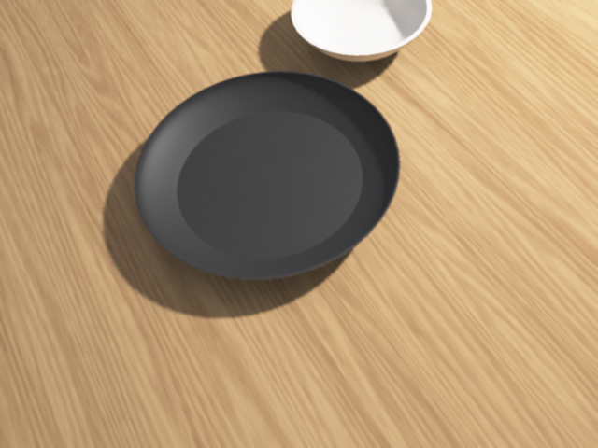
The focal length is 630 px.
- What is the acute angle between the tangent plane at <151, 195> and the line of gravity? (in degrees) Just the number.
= 55
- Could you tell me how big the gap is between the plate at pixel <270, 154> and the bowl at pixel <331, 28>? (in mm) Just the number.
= 22
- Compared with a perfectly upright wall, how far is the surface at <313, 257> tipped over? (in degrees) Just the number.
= 61
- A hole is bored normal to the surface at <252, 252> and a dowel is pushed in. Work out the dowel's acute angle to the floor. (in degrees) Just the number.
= 90
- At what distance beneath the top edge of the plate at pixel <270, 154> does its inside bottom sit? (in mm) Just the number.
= 18
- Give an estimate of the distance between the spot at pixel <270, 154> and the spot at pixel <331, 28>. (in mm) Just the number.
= 145
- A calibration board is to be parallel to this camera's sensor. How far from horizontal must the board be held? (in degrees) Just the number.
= 35
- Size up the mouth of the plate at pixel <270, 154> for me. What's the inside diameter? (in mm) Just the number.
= 180
